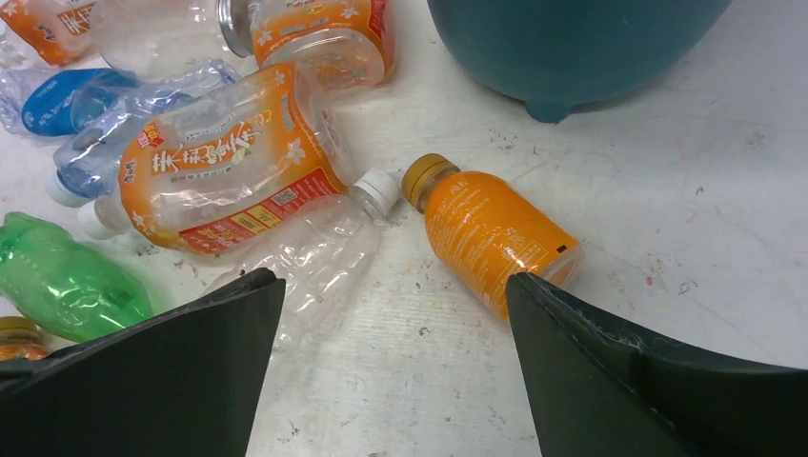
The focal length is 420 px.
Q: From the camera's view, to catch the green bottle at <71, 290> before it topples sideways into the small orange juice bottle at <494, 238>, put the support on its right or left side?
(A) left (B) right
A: B
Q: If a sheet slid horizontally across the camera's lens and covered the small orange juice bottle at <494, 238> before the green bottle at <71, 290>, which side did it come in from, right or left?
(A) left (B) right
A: B
